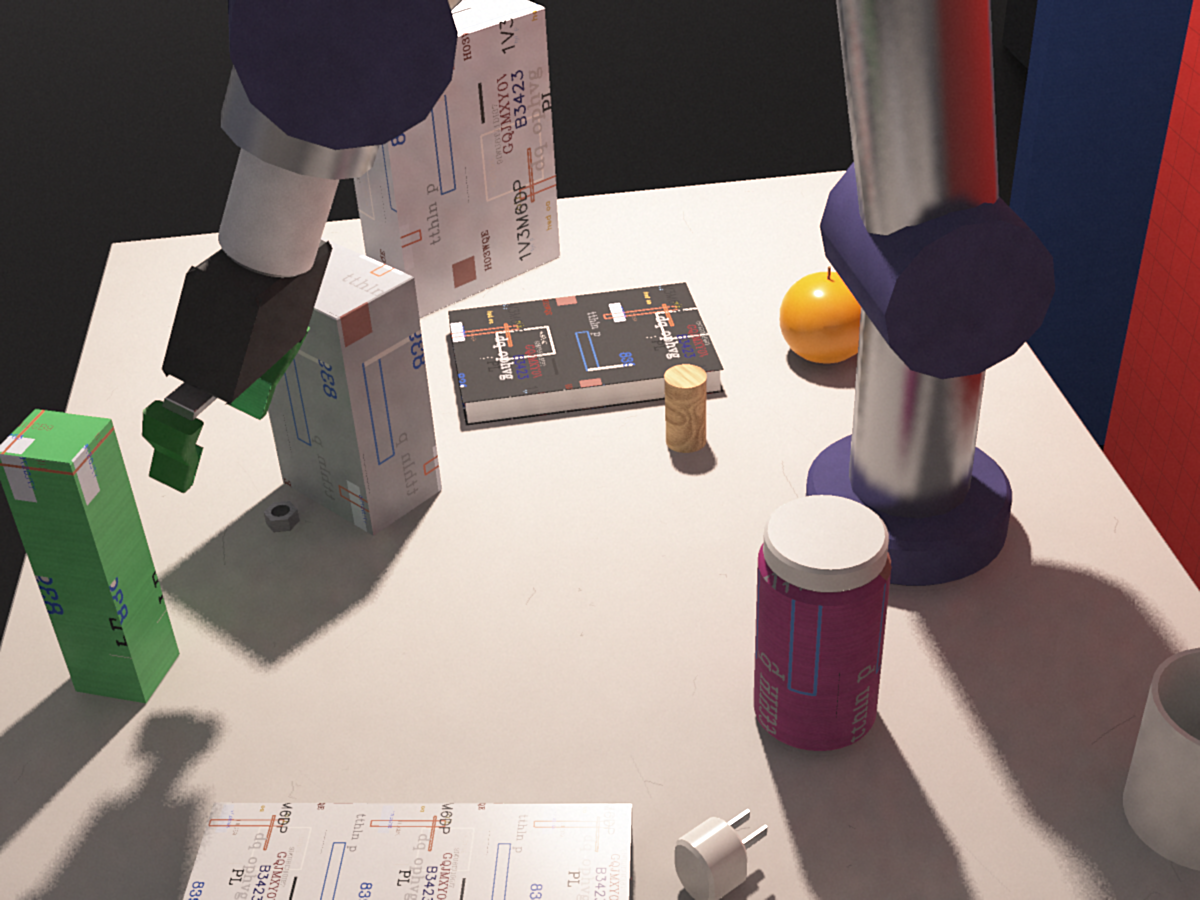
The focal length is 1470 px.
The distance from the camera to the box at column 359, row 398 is 90 cm.
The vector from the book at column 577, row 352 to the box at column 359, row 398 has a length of 23 cm.
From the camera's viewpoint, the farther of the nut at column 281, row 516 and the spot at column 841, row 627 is the nut at column 281, row 516.
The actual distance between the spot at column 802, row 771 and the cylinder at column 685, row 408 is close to 30 cm.
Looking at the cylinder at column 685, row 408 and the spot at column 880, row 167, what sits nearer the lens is the spot at column 880, row 167.
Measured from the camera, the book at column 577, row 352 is 109 cm away.
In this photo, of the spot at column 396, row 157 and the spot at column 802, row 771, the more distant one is the spot at column 396, row 157.
